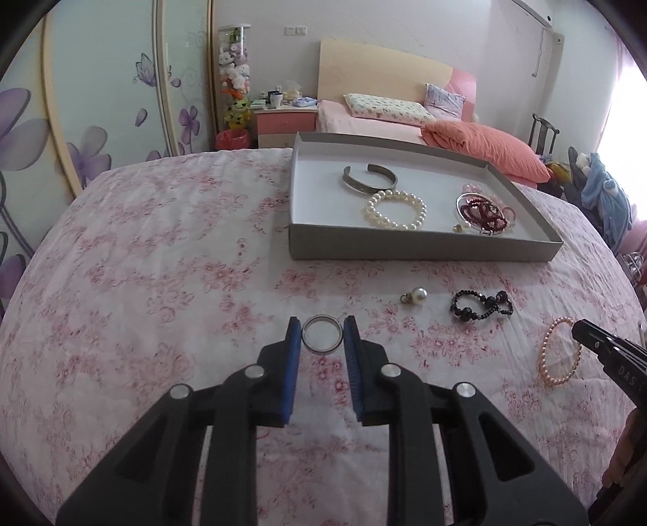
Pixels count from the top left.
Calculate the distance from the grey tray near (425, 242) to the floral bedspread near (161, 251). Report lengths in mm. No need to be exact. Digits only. 225
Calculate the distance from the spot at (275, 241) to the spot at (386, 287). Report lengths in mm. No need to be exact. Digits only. 97
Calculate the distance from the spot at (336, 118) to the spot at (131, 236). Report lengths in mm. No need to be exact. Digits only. 1556
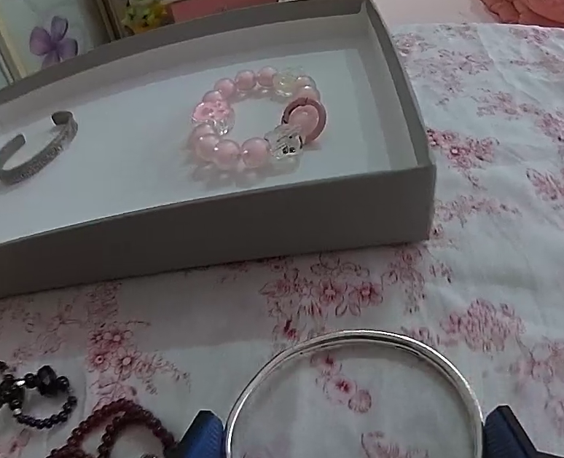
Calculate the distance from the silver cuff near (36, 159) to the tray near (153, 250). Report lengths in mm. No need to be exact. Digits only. 157
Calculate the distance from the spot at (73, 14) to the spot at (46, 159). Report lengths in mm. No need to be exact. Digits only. 1872
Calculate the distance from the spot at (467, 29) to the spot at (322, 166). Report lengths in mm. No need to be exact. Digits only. 199
